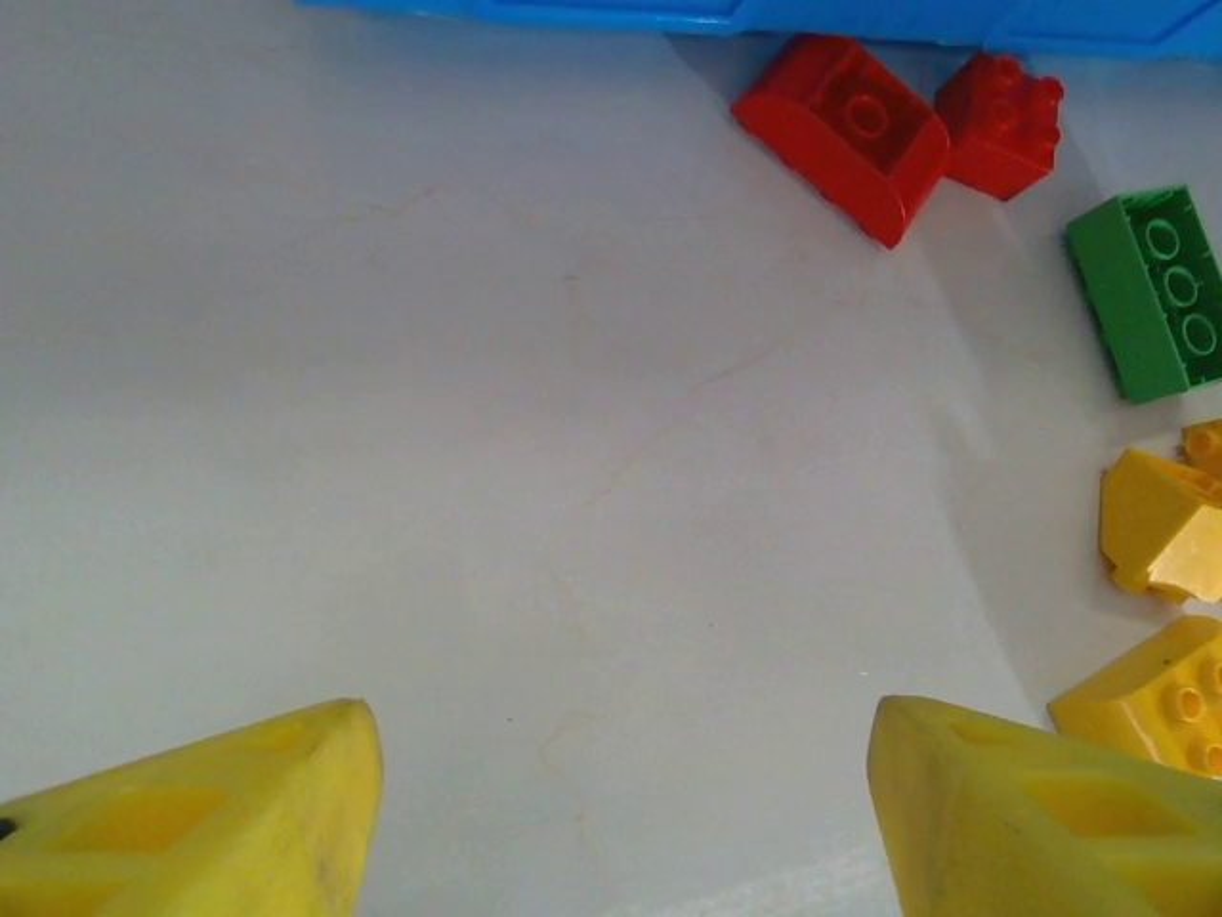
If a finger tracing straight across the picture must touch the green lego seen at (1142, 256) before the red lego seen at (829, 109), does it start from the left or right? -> right
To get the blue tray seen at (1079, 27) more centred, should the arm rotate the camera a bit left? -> no
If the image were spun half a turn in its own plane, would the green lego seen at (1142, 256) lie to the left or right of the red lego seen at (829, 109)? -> left
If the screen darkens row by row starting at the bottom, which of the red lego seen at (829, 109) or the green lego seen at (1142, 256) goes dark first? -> the green lego
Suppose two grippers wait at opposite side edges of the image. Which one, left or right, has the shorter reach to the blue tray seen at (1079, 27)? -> right
